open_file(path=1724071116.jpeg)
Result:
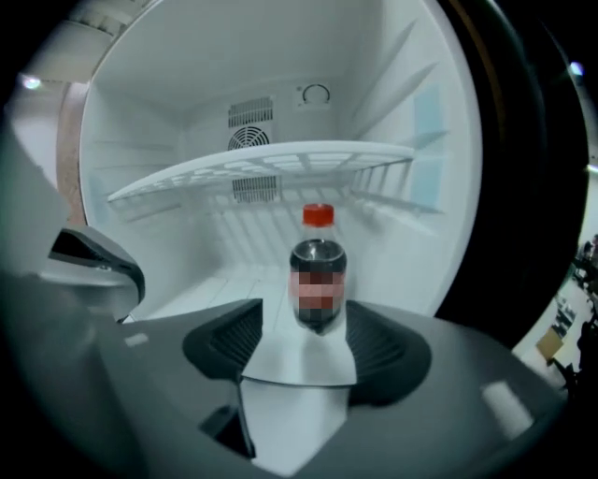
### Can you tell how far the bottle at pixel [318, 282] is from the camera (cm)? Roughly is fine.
12

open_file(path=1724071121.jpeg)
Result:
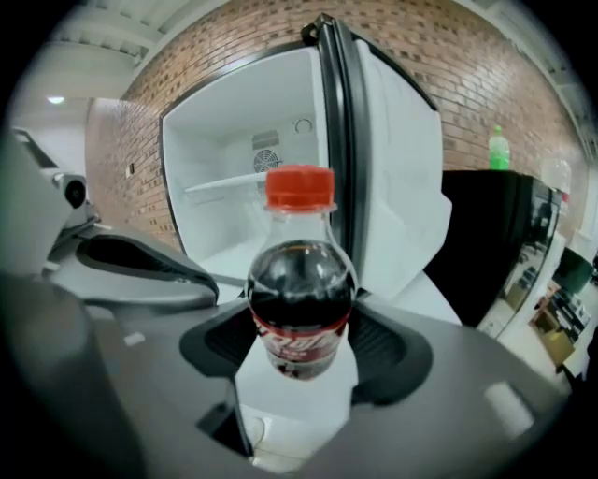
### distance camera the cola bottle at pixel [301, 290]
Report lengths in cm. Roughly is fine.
6

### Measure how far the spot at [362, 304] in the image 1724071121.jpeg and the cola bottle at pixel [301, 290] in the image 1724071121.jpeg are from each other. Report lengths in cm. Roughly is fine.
4

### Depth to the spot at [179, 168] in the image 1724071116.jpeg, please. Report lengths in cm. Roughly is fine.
8

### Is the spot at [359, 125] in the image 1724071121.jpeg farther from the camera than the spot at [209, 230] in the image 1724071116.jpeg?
Nope.

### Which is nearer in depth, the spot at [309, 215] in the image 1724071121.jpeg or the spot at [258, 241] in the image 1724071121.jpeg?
spot at [309, 215] in the image 1724071121.jpeg

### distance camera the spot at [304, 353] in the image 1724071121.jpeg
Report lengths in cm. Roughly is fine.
6

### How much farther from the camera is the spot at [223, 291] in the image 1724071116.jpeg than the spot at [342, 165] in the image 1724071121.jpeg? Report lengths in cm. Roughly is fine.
10

